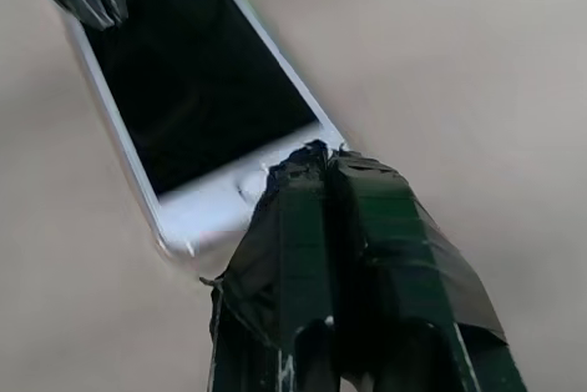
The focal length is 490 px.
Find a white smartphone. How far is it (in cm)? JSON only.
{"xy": [206, 105], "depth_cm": 15.2}
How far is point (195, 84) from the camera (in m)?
0.16
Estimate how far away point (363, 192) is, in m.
0.07
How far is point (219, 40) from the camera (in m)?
0.16
